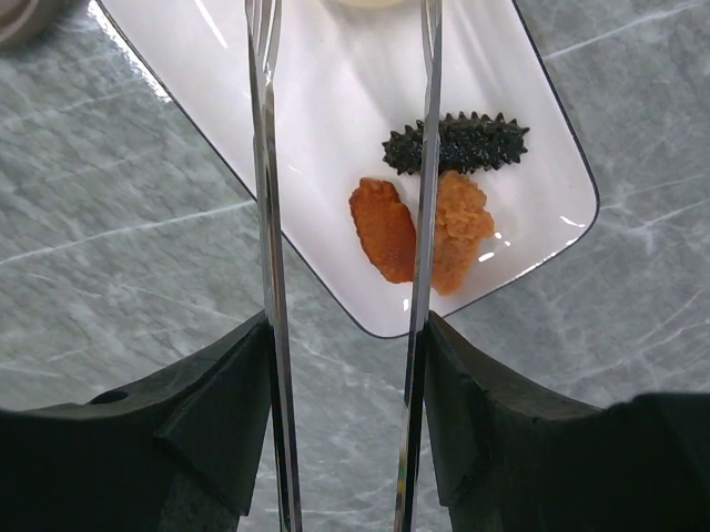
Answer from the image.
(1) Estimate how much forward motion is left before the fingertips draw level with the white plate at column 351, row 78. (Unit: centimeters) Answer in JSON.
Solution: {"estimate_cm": 13.5}
